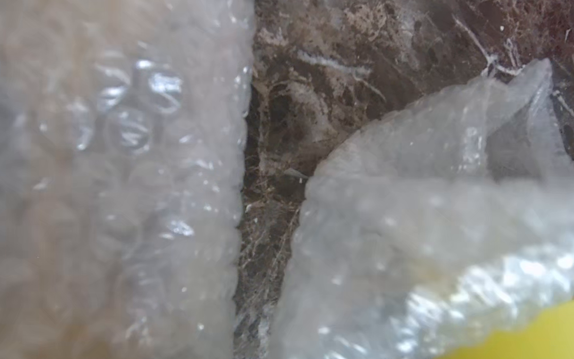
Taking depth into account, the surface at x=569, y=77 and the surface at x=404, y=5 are 20.0 centimetres apart.
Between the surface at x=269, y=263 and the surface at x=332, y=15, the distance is 12.7 centimetres.
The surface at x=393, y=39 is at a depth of 21.3 centimetres.
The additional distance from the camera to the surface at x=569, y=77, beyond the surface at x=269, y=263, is 15.6 centimetres.
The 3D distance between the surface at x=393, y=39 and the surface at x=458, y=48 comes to 6.1 centimetres.
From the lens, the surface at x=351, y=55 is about 19.6 centimetres away.
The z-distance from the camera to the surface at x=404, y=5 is 22.0 centimetres.
